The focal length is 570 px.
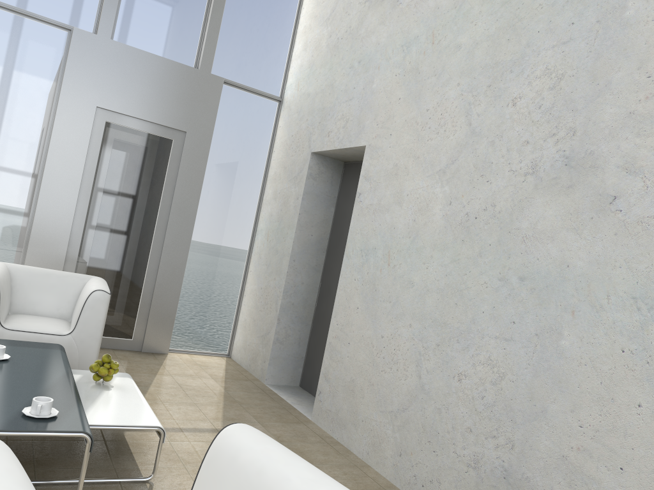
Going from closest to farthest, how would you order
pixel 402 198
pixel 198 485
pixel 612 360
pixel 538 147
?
pixel 198 485 < pixel 612 360 < pixel 538 147 < pixel 402 198

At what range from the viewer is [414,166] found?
145 inches

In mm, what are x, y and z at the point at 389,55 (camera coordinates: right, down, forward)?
(462, -1410, 4203)

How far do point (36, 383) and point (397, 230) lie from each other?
2244 millimetres

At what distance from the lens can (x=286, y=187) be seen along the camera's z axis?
5364mm

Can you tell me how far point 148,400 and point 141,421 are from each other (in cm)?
127

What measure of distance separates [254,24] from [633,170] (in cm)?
429

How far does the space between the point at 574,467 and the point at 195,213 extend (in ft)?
13.1

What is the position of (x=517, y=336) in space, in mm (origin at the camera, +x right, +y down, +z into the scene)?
(920, 442, 2734)

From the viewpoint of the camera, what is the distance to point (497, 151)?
10.1ft

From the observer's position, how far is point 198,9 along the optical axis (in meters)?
5.37

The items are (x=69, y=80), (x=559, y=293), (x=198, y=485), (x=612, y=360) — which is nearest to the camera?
(x=198, y=485)

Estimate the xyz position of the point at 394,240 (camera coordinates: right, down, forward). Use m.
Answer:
(0.44, -0.03, 3.73)

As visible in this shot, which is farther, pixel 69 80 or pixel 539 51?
pixel 69 80

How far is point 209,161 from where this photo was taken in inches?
218

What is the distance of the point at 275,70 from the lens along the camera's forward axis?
5.80 m

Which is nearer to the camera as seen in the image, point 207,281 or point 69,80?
point 69,80

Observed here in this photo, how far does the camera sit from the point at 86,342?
3836 millimetres

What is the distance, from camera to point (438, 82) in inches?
143

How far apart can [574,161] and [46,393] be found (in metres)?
2.62

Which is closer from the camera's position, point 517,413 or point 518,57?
point 517,413

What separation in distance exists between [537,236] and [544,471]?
42.1 inches

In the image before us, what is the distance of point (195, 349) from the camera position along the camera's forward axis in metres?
5.64
